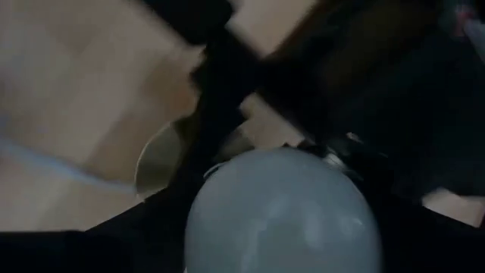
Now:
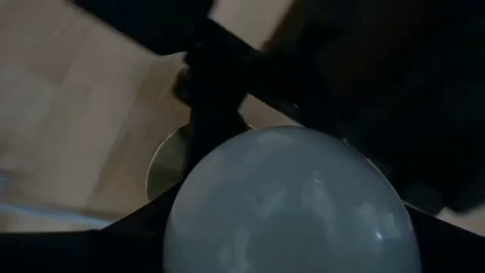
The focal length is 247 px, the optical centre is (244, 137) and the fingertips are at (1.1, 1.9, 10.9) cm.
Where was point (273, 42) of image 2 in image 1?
[286, 46]
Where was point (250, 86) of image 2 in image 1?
[256, 87]
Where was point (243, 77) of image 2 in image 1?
[252, 79]
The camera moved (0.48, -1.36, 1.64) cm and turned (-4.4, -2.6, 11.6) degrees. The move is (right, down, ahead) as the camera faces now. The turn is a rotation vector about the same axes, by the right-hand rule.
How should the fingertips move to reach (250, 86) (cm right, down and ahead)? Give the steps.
Same point in image 1: (256, 87)
Lens distortion: small
Without the rotation = (256, 87) rotated by (4.4, 2.6, -11.6) degrees = (255, 64)
Parallax in y = 64 - 86 = -22 px
Pixels from centre = 64 - 137 = -73 px
Depth = (focal length * move down - pixels from centre * move ahead) / parallax = (247 * (-1.36) - (-73) * 1.64) / (-22) = (-335.92 - (-119.72)) / (-22) = -216.2 / (-22) = 9.8 cm
Right of the camera = (x - centre x) * depth / focal length = (250 - 244) * 9.8 / 247 = 0.2 cm
Down from the camera = (y - centre y) * depth / focal length = (86 - 137) * 9.8 / 247 = -2.0 cm
From the fingertips = (right, down, depth) - fingertips = (0.2, -2.0, 9.8) - (1.1, 1.9, 10.9) = (-0.9, -3.9, -1.1) cm
Between the fingers? no
